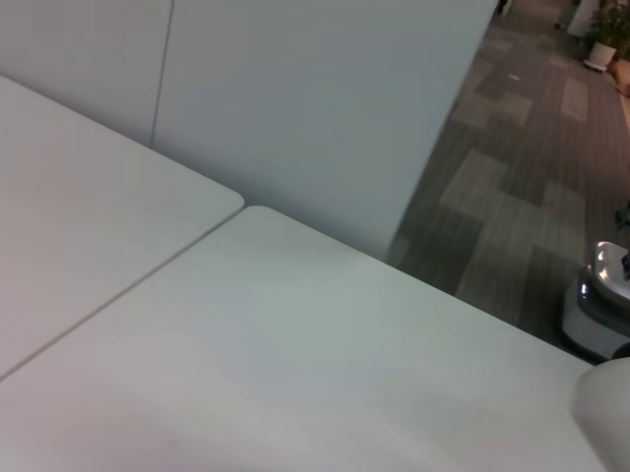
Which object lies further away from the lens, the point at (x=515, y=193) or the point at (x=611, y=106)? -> It would be the point at (x=611, y=106).
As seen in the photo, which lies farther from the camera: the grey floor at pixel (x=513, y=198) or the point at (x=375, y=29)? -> Farther: the grey floor at pixel (x=513, y=198)
